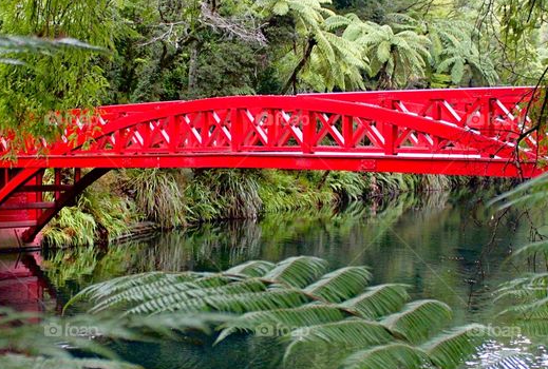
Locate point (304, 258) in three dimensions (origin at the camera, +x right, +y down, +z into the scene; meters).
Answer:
(0.08, 0.19, 2.22)

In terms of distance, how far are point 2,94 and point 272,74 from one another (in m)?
14.1

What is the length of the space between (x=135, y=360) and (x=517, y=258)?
5.32 metres

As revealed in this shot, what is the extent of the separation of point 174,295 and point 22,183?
12.4m

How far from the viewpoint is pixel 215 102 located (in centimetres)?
1101

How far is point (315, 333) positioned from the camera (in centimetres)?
196

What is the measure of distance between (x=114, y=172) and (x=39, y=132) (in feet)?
36.5

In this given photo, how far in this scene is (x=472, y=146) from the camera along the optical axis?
308 inches

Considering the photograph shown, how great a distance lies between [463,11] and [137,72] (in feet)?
33.2

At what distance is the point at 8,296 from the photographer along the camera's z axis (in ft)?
36.8

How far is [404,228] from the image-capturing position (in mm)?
17485

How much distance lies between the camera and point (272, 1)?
1728 centimetres

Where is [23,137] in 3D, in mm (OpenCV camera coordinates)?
(-1803, -339, 6232)

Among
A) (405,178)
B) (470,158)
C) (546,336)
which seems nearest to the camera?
(546,336)

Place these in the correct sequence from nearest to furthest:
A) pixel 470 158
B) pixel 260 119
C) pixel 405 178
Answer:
1. pixel 470 158
2. pixel 260 119
3. pixel 405 178

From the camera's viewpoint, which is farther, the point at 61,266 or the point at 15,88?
the point at 61,266

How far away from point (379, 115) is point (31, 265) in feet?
24.0

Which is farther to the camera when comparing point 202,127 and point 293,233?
point 293,233

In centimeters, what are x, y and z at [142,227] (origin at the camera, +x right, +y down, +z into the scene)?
(-259, 84, 1708)

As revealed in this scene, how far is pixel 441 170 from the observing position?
8.39 meters

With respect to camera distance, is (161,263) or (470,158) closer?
(470,158)

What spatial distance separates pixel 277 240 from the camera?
1577cm

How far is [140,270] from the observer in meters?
12.4
